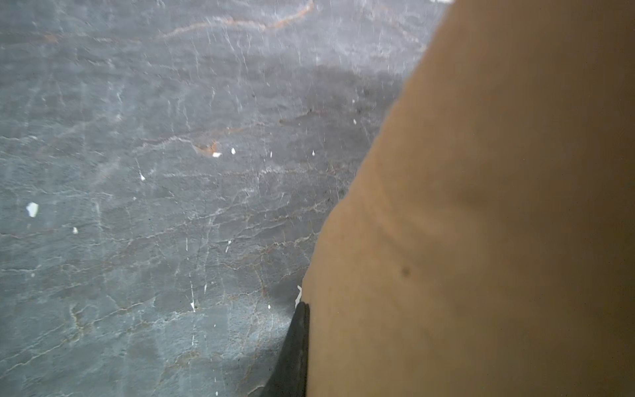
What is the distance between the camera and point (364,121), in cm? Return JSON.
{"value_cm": 23.4}
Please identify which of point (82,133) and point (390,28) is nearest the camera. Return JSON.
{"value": "point (82,133)"}
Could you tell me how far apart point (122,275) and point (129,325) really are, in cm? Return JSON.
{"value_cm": 3.1}
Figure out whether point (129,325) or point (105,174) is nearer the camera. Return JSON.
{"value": "point (129,325)"}
